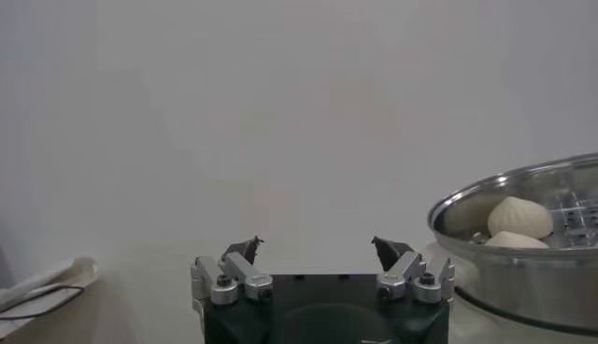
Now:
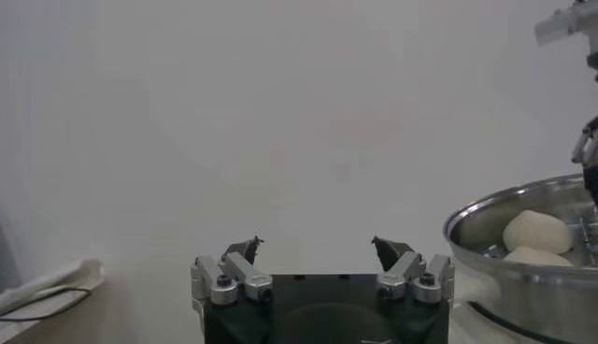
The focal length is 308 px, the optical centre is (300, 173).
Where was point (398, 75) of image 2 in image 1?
[385, 66]
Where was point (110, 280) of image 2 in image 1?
[104, 278]
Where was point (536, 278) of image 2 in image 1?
[515, 261]
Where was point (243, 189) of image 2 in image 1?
[233, 183]
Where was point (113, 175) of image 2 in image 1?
[103, 172]
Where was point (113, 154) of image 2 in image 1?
[102, 152]
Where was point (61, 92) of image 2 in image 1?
[47, 90]
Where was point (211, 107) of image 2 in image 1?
[199, 102]
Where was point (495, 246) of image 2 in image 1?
[479, 233]
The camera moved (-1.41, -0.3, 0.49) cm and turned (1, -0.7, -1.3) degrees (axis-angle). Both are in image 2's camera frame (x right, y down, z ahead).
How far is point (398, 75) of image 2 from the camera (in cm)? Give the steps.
Match in image 1: (385, 66)
Lens distortion: small
Without the rotation = (385, 66) rotated by (-1, 0.7, 1.3) degrees = (391, 74)
Shift in x = 391 − 398 = -7 px, too small to triangulate
Depth by eye ≈ 61.8 cm
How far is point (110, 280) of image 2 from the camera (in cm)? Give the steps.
Match in image 1: (104, 278)
Lens distortion: small
Without the rotation = (104, 278) rotated by (-1, 0.7, 1.3) degrees = (106, 279)
Shift in x = 106 − 110 = -4 px, too small to triangulate
Depth by eye ≈ 68.5 cm
